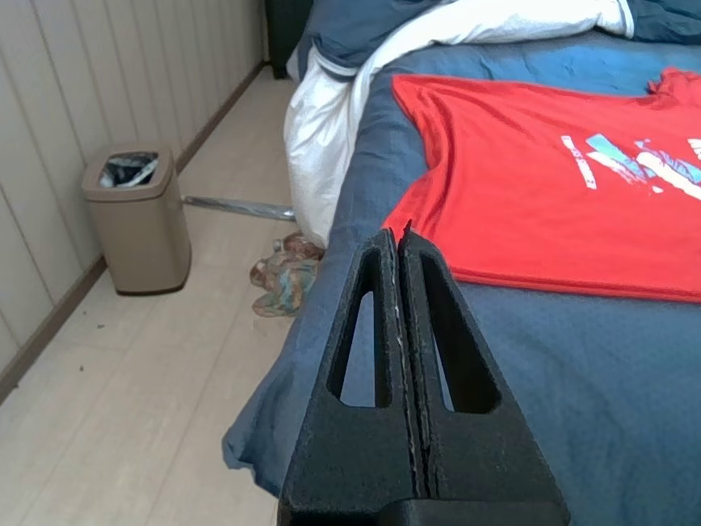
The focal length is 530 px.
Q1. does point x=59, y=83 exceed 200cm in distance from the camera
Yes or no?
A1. no

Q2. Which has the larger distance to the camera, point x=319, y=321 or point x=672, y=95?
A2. point x=672, y=95

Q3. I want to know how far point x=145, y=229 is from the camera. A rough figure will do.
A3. 114cm

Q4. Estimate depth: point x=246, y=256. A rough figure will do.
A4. 139cm

